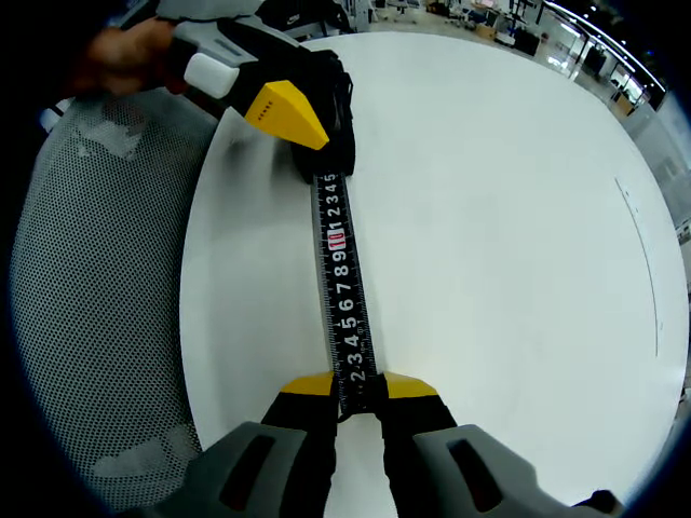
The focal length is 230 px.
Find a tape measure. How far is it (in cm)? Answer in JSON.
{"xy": [343, 307], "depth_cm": 12.7}
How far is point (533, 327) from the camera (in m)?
0.124
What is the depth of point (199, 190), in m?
0.180
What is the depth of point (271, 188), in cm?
17.0
